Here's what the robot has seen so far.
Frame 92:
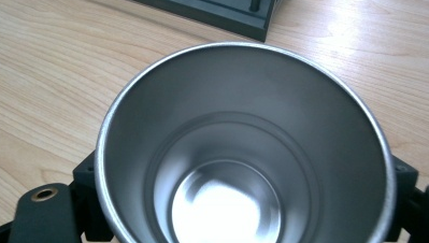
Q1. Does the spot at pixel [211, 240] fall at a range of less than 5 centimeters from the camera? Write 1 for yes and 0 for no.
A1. 0

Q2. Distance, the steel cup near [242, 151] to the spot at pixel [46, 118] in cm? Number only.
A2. 15.2

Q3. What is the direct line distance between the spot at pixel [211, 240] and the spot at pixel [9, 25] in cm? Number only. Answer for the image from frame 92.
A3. 28.6

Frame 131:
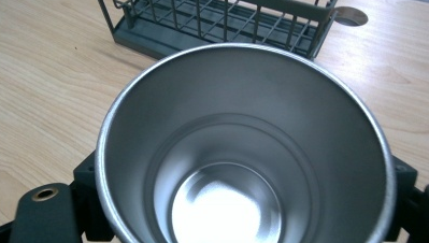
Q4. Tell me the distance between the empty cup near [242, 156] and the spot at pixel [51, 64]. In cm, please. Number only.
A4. 27.6

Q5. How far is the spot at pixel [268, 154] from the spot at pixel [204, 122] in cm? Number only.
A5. 3.1

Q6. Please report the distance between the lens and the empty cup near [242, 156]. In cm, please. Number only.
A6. 10.8

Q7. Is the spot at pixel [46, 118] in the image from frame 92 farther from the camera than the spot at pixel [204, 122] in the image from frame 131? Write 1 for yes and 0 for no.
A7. 1

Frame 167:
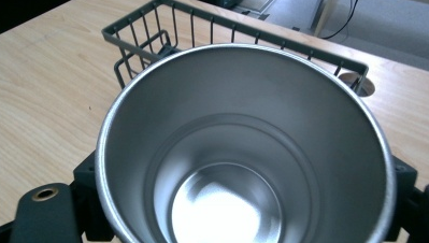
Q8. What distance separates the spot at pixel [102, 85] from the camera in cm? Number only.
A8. 32.6

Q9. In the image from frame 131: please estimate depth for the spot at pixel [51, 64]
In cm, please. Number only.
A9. 27.3

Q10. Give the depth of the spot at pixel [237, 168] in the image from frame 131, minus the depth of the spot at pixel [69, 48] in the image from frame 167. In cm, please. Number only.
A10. -26.4

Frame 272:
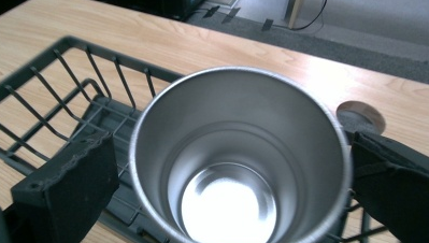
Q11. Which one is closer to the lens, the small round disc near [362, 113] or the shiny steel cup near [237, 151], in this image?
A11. shiny steel cup

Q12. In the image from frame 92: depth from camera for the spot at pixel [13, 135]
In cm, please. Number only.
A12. 16.2

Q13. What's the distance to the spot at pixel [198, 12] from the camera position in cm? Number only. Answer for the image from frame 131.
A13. 24.4

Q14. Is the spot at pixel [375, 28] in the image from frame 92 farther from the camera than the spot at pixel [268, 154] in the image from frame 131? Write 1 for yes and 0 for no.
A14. 1

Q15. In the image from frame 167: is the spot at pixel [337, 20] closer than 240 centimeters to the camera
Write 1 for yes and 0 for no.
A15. 1

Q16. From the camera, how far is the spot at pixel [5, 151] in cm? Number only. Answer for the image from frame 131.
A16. 20.8

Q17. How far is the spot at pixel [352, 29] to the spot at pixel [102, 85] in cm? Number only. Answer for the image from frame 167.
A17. 181.5

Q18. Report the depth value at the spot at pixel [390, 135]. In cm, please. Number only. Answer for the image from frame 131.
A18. 21.2

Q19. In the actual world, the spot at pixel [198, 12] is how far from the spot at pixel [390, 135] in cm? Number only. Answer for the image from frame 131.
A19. 21.9

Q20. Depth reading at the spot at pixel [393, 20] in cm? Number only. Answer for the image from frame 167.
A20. 169.6

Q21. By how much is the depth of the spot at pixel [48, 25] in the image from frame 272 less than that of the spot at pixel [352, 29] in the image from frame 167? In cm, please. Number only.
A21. 126.7

